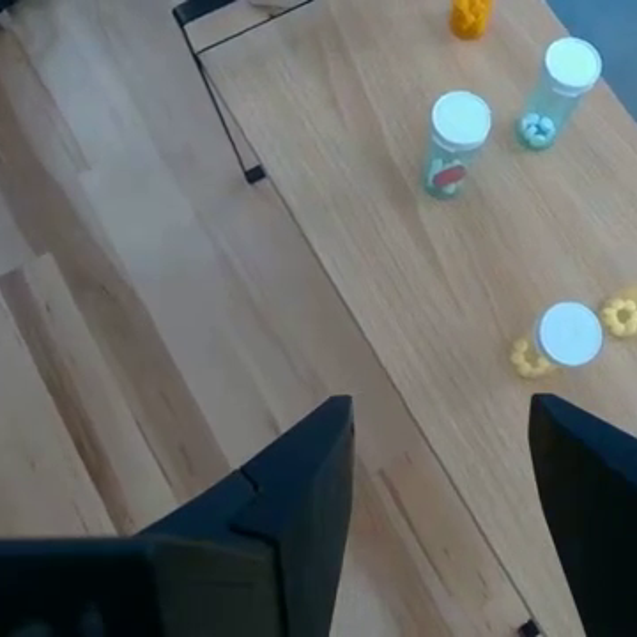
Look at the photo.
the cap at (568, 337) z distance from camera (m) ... 0.233
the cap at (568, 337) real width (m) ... 0.027
